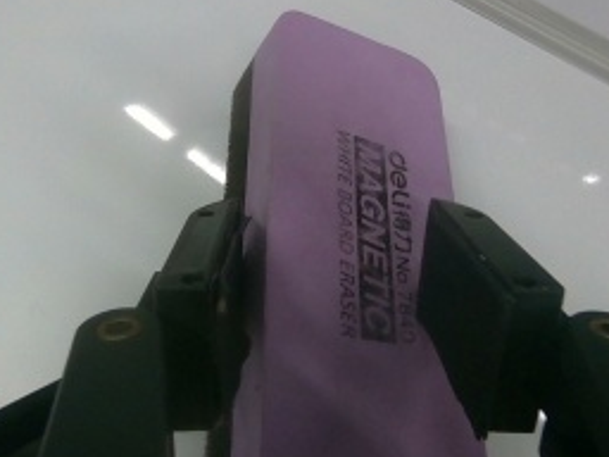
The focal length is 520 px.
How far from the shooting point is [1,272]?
0.14 metres

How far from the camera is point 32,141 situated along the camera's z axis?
0.15 metres

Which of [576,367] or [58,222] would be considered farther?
[58,222]

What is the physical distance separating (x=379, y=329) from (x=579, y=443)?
1.38 inches

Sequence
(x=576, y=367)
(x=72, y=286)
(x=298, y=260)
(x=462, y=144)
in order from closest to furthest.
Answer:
(x=576, y=367) < (x=298, y=260) < (x=72, y=286) < (x=462, y=144)

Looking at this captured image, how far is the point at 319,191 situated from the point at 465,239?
0.03 meters

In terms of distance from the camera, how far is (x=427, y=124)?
0.381ft

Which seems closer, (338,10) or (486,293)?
(486,293)

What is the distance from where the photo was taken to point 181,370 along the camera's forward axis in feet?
0.24

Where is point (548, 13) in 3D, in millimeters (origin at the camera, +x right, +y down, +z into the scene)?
(89, -79, 191)

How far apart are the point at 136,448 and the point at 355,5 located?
0.17 metres

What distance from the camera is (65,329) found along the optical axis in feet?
0.43

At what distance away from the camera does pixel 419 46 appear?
18.0cm

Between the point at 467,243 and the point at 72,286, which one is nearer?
the point at 467,243

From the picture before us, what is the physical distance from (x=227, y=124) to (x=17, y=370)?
89mm

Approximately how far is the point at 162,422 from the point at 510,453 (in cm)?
10.7

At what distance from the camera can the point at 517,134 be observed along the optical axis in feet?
0.56

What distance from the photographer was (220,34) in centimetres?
17.4

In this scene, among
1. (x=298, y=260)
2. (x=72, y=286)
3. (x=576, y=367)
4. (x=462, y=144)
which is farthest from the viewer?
(x=462, y=144)

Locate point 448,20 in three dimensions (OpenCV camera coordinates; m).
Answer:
(0.052, -0.075, 0.186)

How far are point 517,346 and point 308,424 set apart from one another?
0.03m

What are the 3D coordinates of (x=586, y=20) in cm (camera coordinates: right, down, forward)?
(10.9, -8.1, 20.3)

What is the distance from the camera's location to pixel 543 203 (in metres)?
0.16
